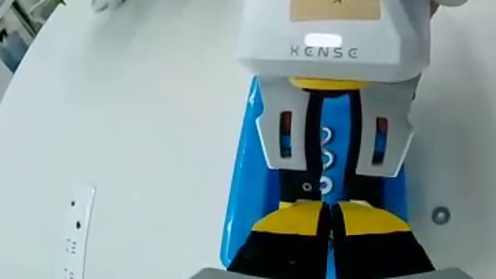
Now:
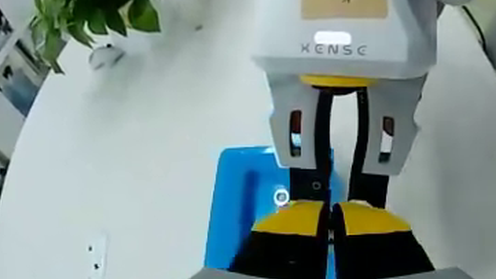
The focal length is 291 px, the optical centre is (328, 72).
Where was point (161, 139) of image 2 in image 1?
[171, 77]
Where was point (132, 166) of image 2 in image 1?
[133, 108]
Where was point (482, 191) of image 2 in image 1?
out of view
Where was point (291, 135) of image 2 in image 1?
moved
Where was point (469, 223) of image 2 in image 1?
out of view
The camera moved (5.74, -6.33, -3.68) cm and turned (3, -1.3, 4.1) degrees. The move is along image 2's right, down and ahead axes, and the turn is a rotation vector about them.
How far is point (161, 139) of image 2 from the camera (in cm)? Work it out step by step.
Same point in image 1: (171, 77)
Lens distortion: too large to triangulate
Depth ≈ 38.1 cm
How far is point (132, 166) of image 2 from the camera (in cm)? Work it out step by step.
Same point in image 1: (133, 108)
Lens distortion: too large to triangulate
Depth ≈ 35.5 cm
